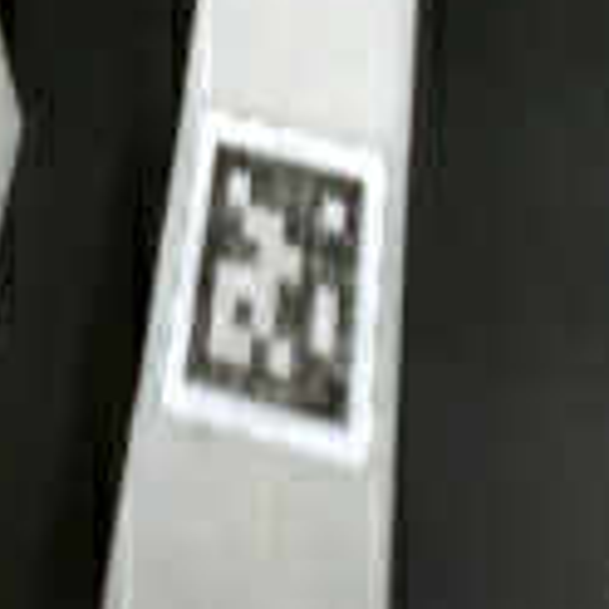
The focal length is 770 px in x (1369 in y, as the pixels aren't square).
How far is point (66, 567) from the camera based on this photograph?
113 mm

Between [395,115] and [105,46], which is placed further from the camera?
[105,46]

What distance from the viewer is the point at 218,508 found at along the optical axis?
8.3 centimetres

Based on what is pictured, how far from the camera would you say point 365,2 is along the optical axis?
10.4 cm

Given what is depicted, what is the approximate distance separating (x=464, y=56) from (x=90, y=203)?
6.8 centimetres

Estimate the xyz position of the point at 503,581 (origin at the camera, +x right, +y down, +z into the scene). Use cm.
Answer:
(2.9, 2.3, 11.7)

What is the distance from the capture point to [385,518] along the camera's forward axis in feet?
0.28

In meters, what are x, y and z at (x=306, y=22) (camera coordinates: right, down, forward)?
(0.000, -0.021, 0.102)

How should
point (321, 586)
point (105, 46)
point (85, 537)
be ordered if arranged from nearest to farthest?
point (321, 586)
point (85, 537)
point (105, 46)

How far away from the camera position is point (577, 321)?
12.9cm

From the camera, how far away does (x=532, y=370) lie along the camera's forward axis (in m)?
0.13

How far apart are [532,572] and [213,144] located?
0.06 m

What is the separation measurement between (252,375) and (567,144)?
0.07m

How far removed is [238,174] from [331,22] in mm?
19

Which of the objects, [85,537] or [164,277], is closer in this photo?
[164,277]

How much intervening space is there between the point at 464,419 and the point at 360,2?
42 mm

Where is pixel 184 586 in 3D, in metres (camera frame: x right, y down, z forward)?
(-0.012, 0.016, 0.080)

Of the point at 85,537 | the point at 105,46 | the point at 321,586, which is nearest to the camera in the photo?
the point at 321,586

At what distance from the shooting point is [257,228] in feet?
0.30

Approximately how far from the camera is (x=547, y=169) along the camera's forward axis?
0.14 meters

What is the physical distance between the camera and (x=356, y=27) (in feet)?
0.34

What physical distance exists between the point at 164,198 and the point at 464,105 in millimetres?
54

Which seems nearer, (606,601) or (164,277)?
(164,277)
